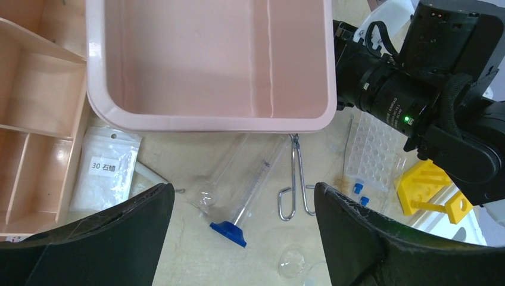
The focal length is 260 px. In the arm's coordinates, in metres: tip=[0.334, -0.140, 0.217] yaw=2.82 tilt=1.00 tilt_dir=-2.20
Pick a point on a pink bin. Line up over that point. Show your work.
Pink bin: pixel (204, 65)
Going straight down, the gripper lands at: (182, 178)
Gap right in the picture: about 0.022 m
Gap up in the picture: about 0.153 m
Picture right, in the arm's axes = (cos(yaw), sin(yaw)) = (cos(2.82), sin(2.82)) = (-0.949, 0.316)
Picture up, in the arm's axes = (-sin(yaw), cos(yaw)) = (-0.316, -0.949)
Move = gap right * picture right + gap up * picture up = 0.022 * (-0.949, 0.316) + 0.153 * (-0.316, -0.949) = (-0.069, -0.138) m
Goal = tip + move = (0.334, -0.140) + (-0.069, -0.138) = (0.265, -0.278) m
Distance to move = sqrt((-0.069)^2 + (-0.138)^2) = 0.154 m
Lined up before moving (within 0.02 m)? 0.154 >= 0.02, so no
